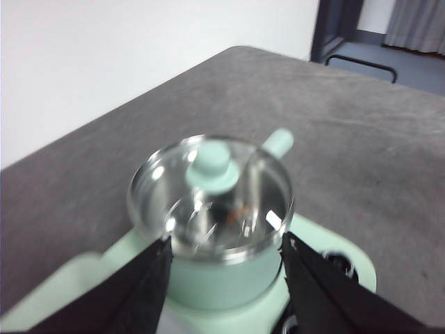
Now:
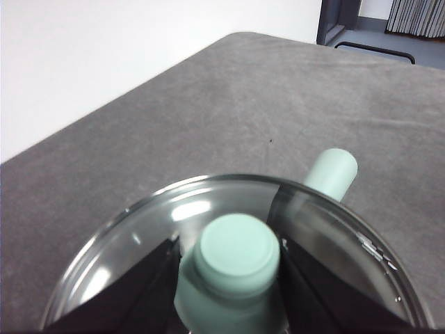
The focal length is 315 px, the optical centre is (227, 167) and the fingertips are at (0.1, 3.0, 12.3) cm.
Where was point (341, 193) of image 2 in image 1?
[281, 153]
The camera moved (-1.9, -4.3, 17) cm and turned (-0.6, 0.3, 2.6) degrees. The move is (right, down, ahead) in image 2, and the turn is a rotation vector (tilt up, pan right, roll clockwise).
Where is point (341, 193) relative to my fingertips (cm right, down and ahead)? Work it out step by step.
Match in image 1: (281, 153)
Lens distortion: small
With the camera's turn undone = (281, 153) rotated by (0.6, -0.3, -2.6) degrees = (279, 147)
Parallax in x = 279 - 341 = -62 px
Pixels from centre = 279 - 227 = 52 px
Depth = (focal length * move right - pixels from centre * move ahead) / parallax = (315 * (-1.9) - 52 * 17) / (-62) = (-598.5 - 884) / (-62) = -1482.5 / (-62) = 23.9 cm
Right of the camera = (x - centre x) * depth / focal length = (341 - 227) * 23.9 / 315 = 8.6 cm
Down from the camera = (y - centre y) * depth / focal length = (193 - 167) * 23.9 / 315 = 2.0 cm
Offset = (right, down, depth) - fingertips = (8.6, 2.0, 23.9) - (0.1, 3.0, 12.3) = (8.5, -1.0, 11.6) cm
Between the fingers? no
